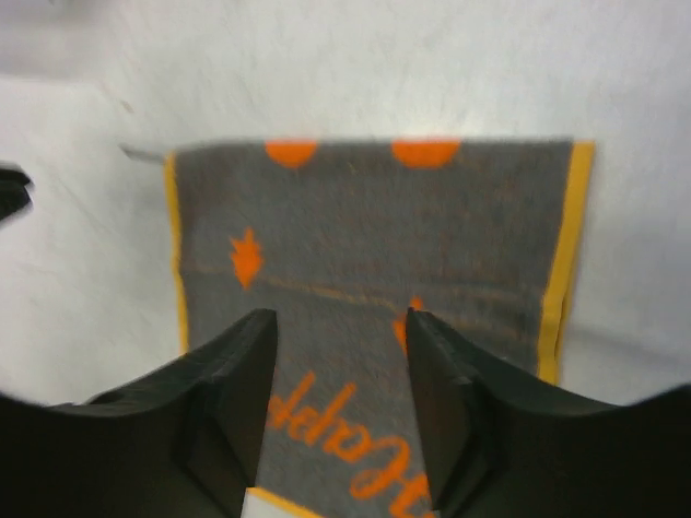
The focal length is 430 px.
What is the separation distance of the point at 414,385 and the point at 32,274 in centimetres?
44.1

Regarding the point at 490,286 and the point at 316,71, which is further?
the point at 316,71

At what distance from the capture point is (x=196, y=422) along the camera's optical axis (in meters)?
0.07

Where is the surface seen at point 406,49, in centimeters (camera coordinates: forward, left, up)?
(22.9, -3.2, 11.2)

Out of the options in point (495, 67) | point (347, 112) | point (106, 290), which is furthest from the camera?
point (106, 290)

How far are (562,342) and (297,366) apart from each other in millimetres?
154

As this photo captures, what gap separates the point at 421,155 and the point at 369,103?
0.04 metres

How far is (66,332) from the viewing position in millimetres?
401

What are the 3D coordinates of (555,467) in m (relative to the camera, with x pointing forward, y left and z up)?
(0.051, -0.025, -0.025)

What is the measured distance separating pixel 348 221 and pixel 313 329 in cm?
7.1

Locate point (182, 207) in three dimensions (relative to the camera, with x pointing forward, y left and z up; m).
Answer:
(0.313, 0.120, 0.038)

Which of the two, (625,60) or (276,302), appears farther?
(276,302)

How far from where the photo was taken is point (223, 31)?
0.936 feet

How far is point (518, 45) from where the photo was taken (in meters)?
0.20

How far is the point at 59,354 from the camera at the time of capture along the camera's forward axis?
40.9 centimetres

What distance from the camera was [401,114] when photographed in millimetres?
233

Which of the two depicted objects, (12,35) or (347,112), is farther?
(12,35)

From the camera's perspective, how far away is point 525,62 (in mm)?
203

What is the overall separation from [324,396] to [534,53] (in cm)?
22.0

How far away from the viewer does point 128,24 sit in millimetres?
327

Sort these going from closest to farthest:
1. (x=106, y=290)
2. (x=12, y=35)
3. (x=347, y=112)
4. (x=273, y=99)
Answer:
(x=347, y=112)
(x=273, y=99)
(x=106, y=290)
(x=12, y=35)

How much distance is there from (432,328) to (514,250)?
4.44 inches

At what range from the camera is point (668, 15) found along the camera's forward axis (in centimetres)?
17.7
